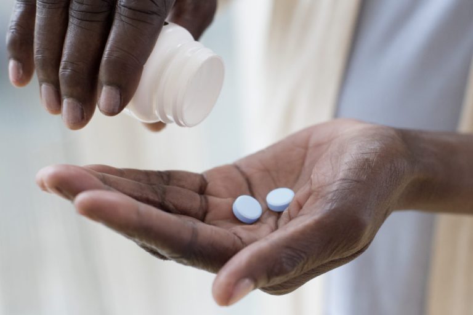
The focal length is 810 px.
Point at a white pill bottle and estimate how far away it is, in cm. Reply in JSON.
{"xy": [177, 80], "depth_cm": 33.7}
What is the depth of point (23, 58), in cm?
35.7
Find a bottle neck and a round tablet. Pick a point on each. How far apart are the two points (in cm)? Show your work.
Bottle neck: at (181, 83), depth ≈ 33.6 cm
Round tablet: at (247, 209), depth ≈ 34.6 cm
Gap across the image ≈ 5.9 cm
Depth gap = 34.6 - 33.6 = 1.0 cm
Total distance = √(gap across the image² + depth gap²) = √(5.9² + 1.0²) = 6.0 cm
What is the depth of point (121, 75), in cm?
31.9
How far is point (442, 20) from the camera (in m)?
0.45
